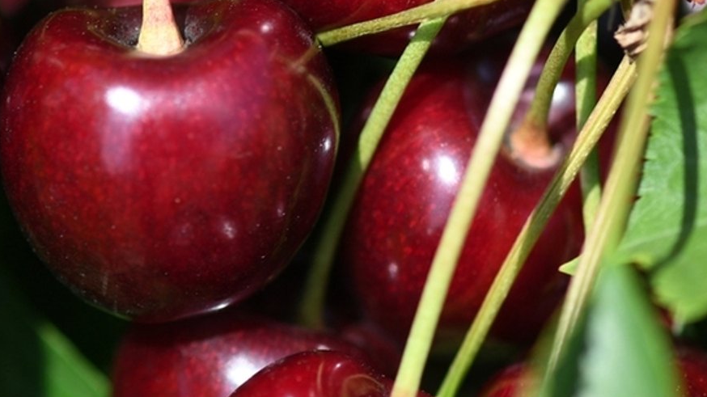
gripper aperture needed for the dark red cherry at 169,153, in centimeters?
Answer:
Roughly 2.5 centimeters.
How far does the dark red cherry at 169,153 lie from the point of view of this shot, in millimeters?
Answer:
I'd say 154 millimeters.
